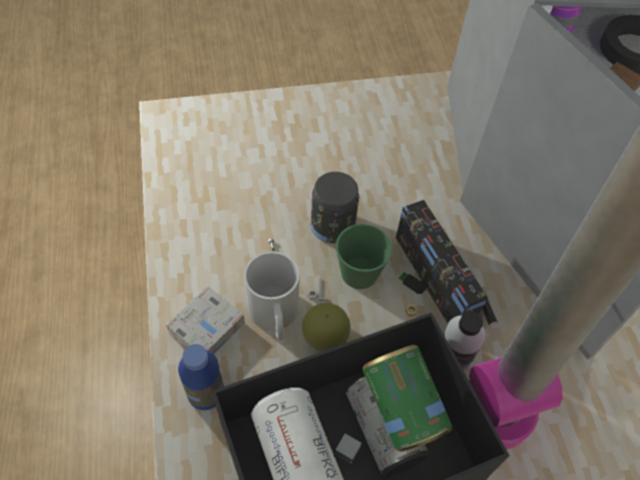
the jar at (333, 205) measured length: 4.5 inches.
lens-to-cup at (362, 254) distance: 41.4 inches.
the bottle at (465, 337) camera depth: 34.9 inches.
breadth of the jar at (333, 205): 2.7 inches.
